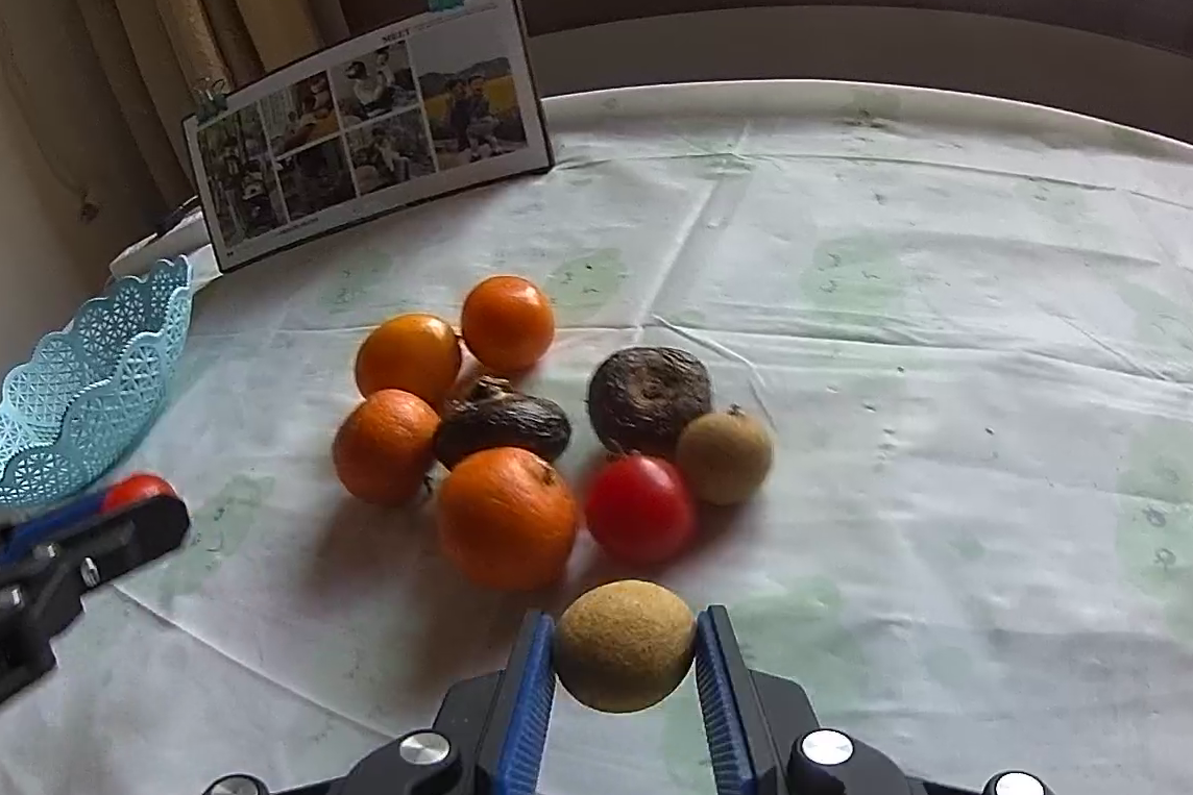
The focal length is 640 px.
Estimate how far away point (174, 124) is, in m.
0.712
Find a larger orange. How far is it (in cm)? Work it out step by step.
Position in the image: (506, 506)
Edges: (507, 447), (507, 589)
Span in pixels = 589 - 447 = 142 px
True span ~ 3.6 cm
Distance from the camera = focal length * true span / span in pixels = 640 * 3.6 / 142 = 16.2 cm
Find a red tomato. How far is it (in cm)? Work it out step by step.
Position in the image: (639, 506)
Edges: (613, 460), (663, 559)
Span in pixels = sqrt((663 - 613)**2 + (559 - 460)**2) = 111 px
True span ~ 2.8 cm
Distance from the camera = focal length * true span / span in pixels = 640 * 2.8 / 111 = 16.1 cm
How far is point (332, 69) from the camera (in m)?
0.368
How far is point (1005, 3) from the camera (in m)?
0.470
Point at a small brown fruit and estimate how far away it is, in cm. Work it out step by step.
Position in the image: (628, 634)
Edges: (624, 580), (624, 712)
Span in pixels = 712 - 580 = 132 px
True span ~ 2.4 cm
Distance from the camera = focal length * true span / span in pixels = 640 * 2.4 / 132 = 11.6 cm
